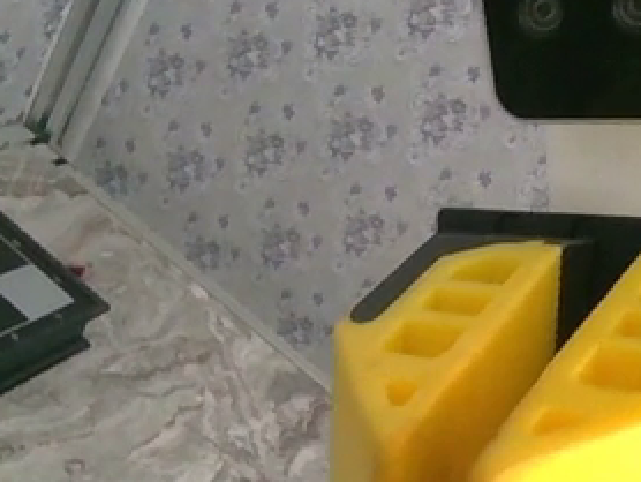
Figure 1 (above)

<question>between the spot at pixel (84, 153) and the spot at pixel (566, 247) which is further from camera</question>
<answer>The spot at pixel (84, 153).</answer>
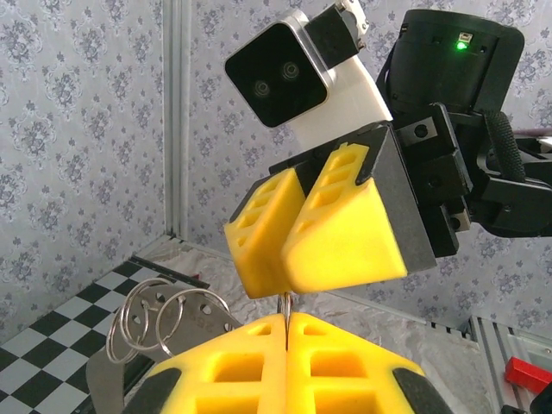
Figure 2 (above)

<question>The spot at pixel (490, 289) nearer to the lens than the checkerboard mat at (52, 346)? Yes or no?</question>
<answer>No.</answer>
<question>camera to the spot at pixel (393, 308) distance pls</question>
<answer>About 74.1 centimetres.</answer>
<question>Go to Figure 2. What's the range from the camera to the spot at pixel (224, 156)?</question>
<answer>About 78.5 centimetres.</answer>
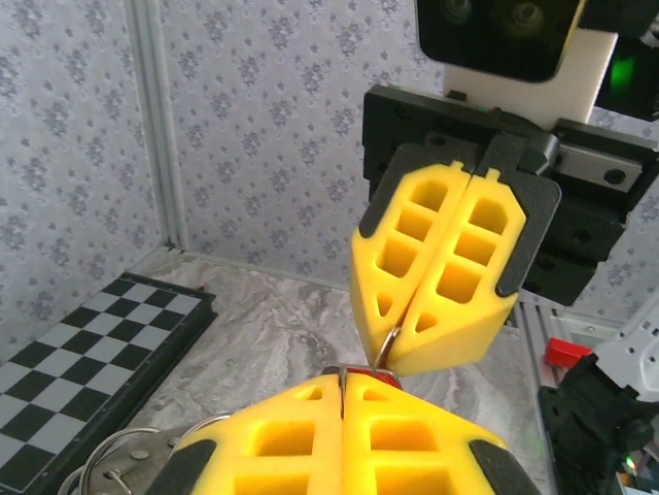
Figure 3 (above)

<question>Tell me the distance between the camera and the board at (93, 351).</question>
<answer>About 54.4 centimetres.</answer>
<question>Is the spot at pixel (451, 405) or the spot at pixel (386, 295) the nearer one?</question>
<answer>The spot at pixel (386, 295).</answer>
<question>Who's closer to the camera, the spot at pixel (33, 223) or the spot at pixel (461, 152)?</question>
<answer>The spot at pixel (461, 152).</answer>
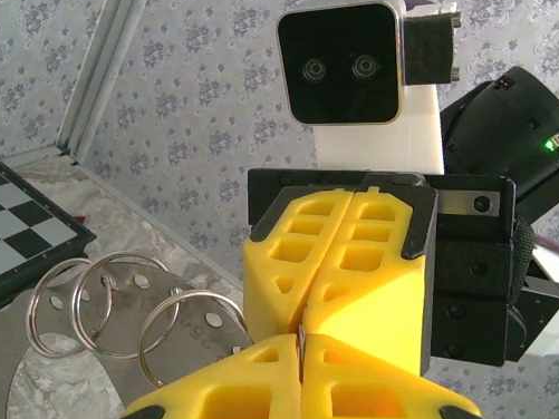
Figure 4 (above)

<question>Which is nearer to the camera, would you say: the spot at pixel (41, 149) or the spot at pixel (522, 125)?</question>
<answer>The spot at pixel (522, 125).</answer>
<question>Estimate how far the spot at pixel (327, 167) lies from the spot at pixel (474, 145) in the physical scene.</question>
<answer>About 8.5 centimetres.</answer>
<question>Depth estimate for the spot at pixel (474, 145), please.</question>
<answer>About 21.3 centimetres.</answer>
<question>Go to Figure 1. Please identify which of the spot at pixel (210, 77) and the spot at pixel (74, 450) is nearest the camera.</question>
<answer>The spot at pixel (74, 450).</answer>
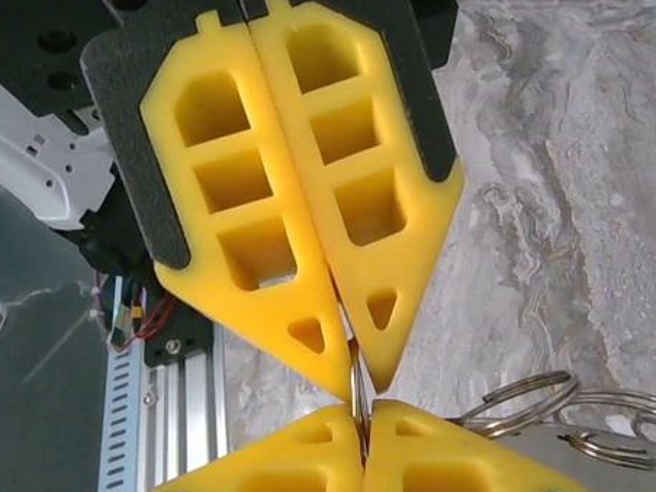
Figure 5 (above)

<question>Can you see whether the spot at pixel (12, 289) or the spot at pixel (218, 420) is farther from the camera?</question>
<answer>The spot at pixel (12, 289).</answer>
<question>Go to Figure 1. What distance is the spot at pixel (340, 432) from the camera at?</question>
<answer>About 12.6 centimetres.</answer>
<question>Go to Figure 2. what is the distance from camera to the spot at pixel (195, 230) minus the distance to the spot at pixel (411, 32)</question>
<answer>About 69.7 centimetres.</answer>
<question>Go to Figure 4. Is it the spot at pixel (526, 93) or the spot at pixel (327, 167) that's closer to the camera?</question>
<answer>The spot at pixel (327, 167).</answer>
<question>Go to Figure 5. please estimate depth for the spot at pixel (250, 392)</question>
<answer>About 49.6 centimetres.</answer>
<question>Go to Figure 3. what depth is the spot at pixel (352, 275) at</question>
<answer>About 12.8 centimetres.</answer>
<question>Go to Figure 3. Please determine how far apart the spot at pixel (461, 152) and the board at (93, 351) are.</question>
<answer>About 57.9 centimetres.</answer>
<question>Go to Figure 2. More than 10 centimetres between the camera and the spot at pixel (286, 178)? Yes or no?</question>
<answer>Yes.</answer>
